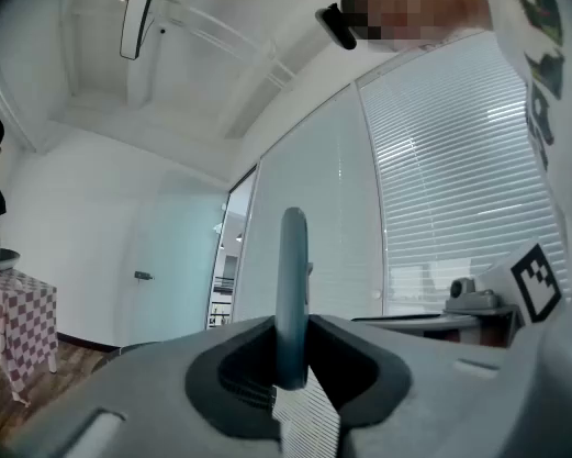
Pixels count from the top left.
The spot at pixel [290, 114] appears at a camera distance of 149.2 centimeters.
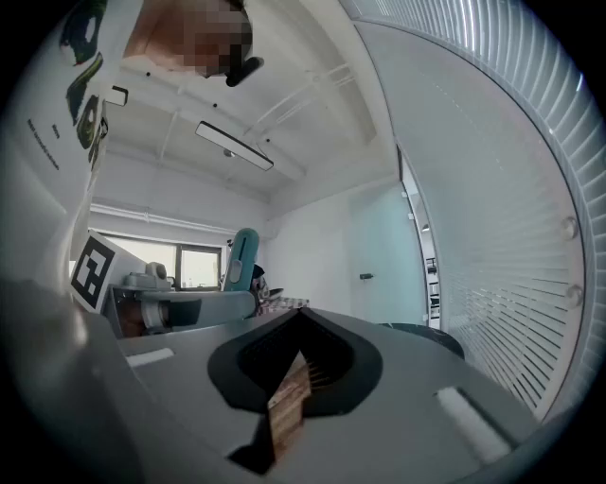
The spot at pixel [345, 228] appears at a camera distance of 244.4 centimeters.
